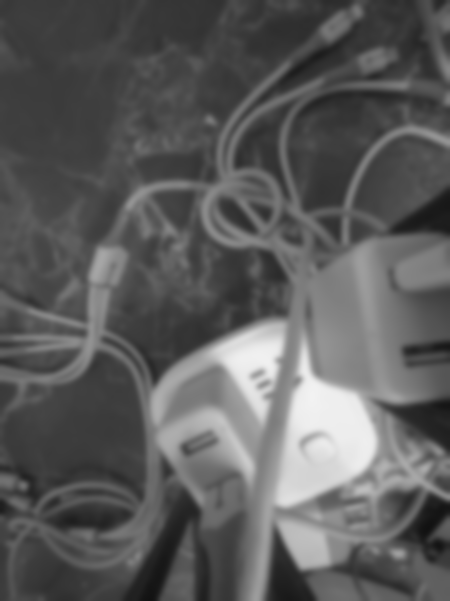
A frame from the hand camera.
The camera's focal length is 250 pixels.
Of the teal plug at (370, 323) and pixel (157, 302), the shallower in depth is the teal plug at (370, 323).
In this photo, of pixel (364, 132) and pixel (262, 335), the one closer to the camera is pixel (262, 335).
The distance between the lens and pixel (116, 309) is 16.2 centimeters.
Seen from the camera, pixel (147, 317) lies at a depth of 16.1 centimeters.
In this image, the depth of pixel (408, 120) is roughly 14.6 centimeters.
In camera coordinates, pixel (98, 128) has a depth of 15.7 centimeters.
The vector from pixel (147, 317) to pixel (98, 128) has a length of 11.1 centimeters.
